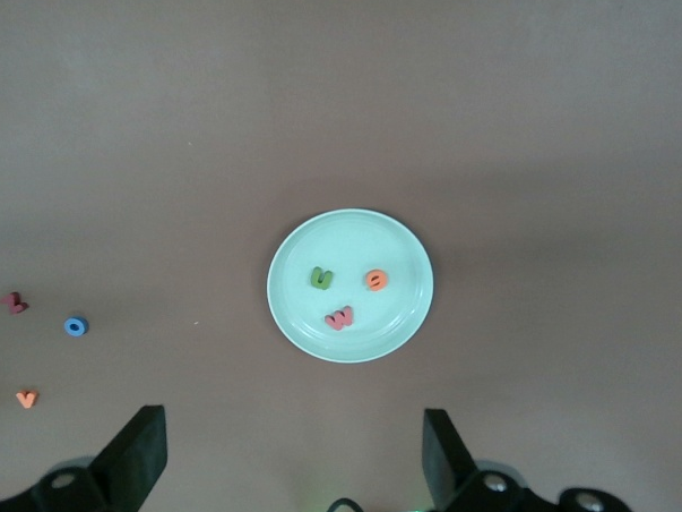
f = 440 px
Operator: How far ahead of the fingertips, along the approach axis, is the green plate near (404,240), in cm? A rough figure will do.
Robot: The green plate near (404,240): 36 cm.
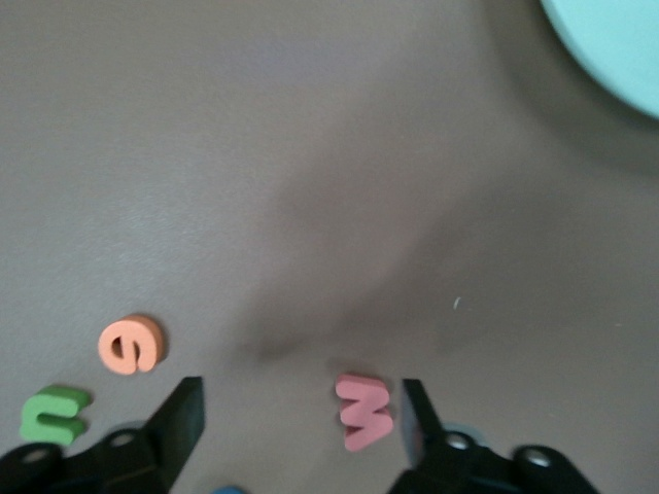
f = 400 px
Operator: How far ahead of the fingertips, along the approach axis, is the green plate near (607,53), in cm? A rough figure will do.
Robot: The green plate near (607,53): 2 cm.
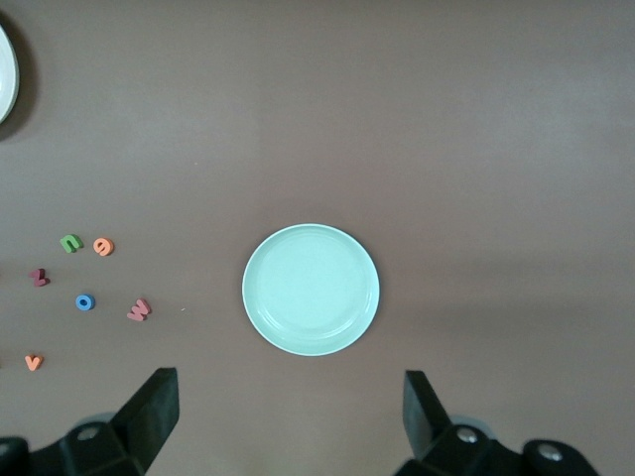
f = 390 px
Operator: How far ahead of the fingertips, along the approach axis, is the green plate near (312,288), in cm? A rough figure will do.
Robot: The green plate near (312,288): 41 cm.
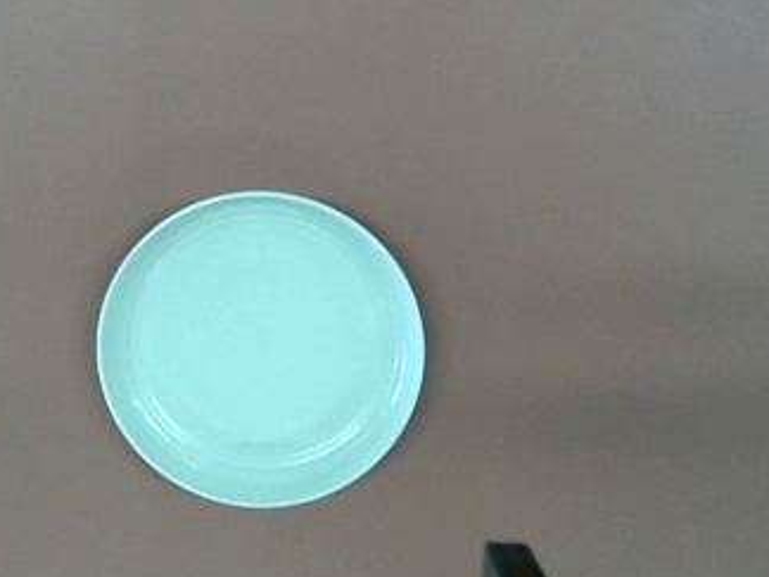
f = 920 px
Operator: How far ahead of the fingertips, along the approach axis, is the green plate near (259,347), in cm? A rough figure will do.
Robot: The green plate near (259,347): 41 cm.
